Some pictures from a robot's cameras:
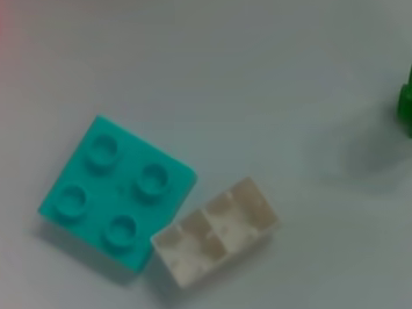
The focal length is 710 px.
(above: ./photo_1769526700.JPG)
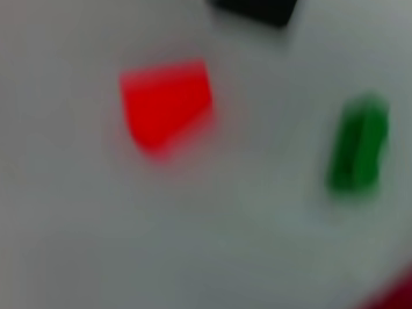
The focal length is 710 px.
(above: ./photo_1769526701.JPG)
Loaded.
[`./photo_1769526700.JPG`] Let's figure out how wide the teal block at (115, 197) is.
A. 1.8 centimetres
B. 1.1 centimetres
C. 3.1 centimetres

C

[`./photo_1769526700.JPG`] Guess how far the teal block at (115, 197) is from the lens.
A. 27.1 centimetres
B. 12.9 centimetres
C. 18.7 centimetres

C

